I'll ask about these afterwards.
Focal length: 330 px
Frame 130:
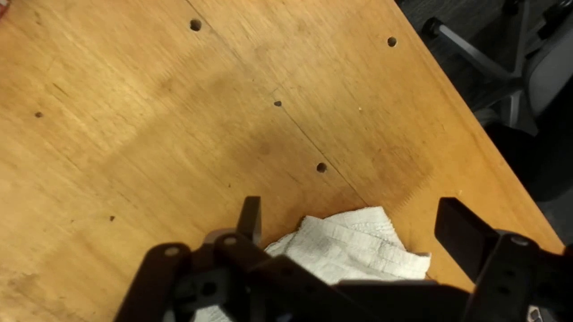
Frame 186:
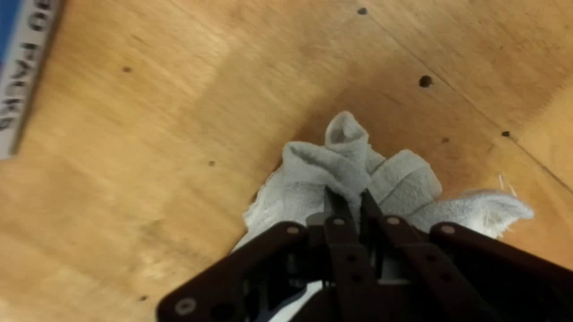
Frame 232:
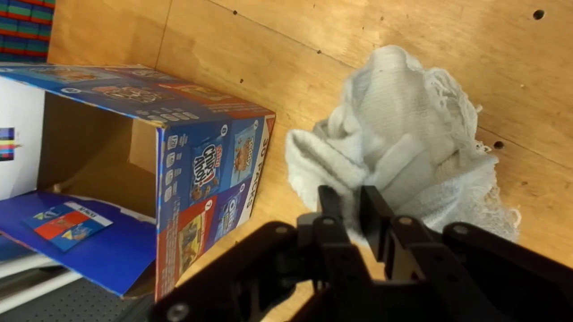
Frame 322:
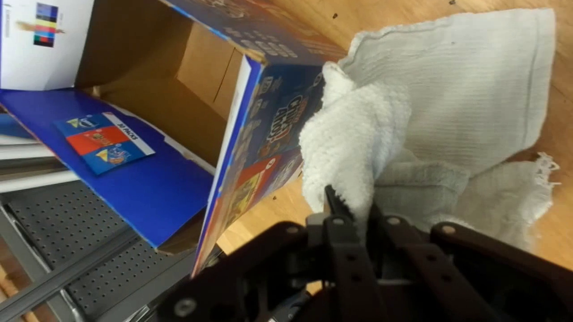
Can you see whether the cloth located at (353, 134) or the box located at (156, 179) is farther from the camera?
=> the box
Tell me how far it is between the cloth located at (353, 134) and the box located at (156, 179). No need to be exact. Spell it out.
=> one hundred eighty-three millimetres
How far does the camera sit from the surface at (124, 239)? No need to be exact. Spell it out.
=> nine hundred seventy-five millimetres
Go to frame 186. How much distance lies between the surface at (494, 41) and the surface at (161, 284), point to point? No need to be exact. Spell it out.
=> three hundred thirty-five millimetres
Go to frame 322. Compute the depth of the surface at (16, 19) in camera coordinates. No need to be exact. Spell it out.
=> two hundred seventy-two millimetres
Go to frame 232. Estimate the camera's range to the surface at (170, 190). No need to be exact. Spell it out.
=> two hundred sixty-four millimetres
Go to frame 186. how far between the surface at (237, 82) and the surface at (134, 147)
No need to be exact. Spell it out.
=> ninety-eight millimetres
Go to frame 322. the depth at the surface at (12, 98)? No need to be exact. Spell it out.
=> three hundred four millimetres
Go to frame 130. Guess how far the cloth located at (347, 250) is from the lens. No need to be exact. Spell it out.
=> two hundred ninety-seven millimetres
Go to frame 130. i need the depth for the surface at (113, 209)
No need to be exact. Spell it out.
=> two hundred fifty-nine millimetres
